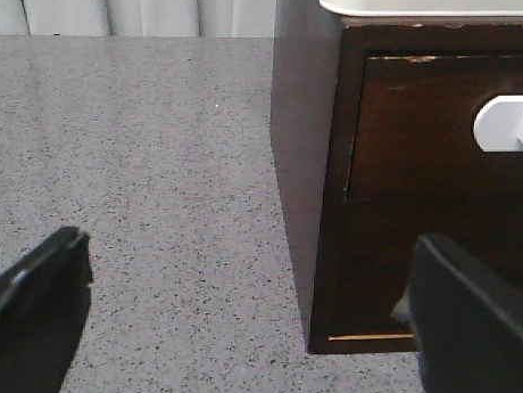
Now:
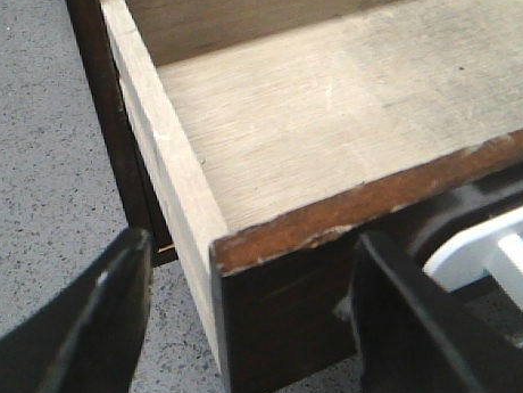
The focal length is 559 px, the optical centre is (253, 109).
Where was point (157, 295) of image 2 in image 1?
[319, 382]
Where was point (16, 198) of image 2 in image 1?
[203, 251]
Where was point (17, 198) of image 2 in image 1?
[204, 252]
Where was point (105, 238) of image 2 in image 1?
[276, 313]
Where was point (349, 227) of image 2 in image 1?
moved
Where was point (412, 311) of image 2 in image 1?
on the gripper
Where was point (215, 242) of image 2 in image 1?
moved
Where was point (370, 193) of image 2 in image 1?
moved
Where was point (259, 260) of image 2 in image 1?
moved
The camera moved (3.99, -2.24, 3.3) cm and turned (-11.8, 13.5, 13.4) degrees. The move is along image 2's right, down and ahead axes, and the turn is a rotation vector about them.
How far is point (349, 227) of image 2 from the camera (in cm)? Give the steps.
Match in image 1: it moved, so can't triangulate
Depth by eye: about 12.0 cm
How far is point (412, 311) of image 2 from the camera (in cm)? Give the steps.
Match in image 1: it moves with the camera, so can't triangulate
Depth by eye: about 8.2 cm
